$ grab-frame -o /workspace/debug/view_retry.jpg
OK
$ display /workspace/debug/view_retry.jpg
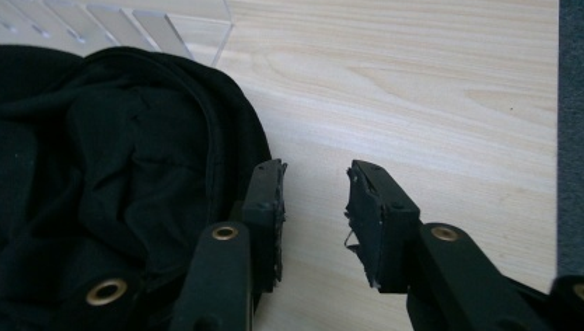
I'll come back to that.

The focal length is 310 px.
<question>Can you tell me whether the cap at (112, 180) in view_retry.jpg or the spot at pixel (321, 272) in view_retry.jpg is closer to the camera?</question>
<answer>the cap at (112, 180) in view_retry.jpg</answer>
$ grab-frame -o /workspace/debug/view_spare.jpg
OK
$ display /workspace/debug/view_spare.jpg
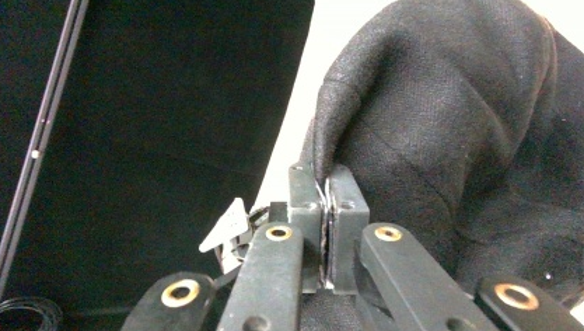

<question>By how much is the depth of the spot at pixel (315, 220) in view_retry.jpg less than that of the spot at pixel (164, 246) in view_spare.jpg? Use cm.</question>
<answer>112.8 cm</answer>
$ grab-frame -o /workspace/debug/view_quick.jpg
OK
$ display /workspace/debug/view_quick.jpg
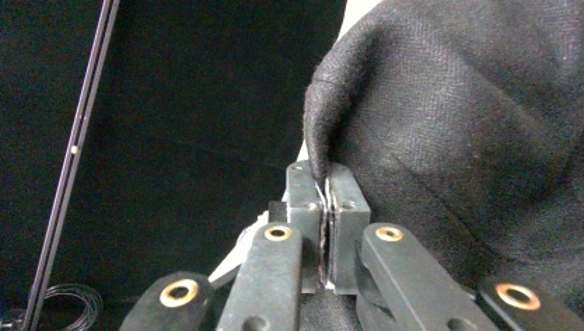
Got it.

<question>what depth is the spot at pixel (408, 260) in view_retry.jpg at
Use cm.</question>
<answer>7.5 cm</answer>
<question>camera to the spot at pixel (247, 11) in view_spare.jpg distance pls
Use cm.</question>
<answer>119.9 cm</answer>
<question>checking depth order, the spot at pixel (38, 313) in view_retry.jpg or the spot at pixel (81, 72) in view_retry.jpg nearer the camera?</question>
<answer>the spot at pixel (38, 313) in view_retry.jpg</answer>
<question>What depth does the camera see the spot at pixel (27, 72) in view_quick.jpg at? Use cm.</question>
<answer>89.0 cm</answer>
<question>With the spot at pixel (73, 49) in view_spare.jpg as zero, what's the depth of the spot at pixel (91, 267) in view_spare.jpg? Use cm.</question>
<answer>26.8 cm</answer>
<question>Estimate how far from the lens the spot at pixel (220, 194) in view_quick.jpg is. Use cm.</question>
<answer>132.3 cm</answer>
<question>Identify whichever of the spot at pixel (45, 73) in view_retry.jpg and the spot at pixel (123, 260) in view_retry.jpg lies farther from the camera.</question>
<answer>the spot at pixel (45, 73) in view_retry.jpg</answer>
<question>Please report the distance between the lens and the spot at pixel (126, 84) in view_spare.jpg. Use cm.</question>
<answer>106.5 cm</answer>
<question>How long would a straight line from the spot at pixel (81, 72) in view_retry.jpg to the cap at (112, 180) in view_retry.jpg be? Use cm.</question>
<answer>10.7 cm</answer>
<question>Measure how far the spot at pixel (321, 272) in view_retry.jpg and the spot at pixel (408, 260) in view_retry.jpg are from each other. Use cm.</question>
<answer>12.3 cm</answer>
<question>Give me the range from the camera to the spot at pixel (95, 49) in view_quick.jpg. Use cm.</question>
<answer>93.6 cm</answer>
